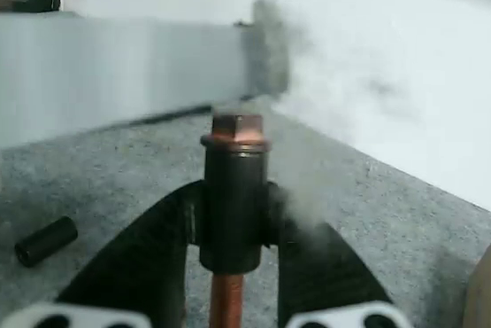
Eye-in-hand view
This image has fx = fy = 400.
Q1. Can you measure the bolt at pixel (238, 128) to the loose sleeve at pixel (46, 239)?
A. 40 cm
B. 78 cm
C. 21 cm
A1. C

Q2. What's the camera depth reading for the loose sleeve?
A. 125 cm
B. 73 cm
C. 43 cm
D. 25 cm
A2. D

Q3. Do you know how wide the loose sleeve is, in centimetres? Roughly is fine.
A3. 2 cm

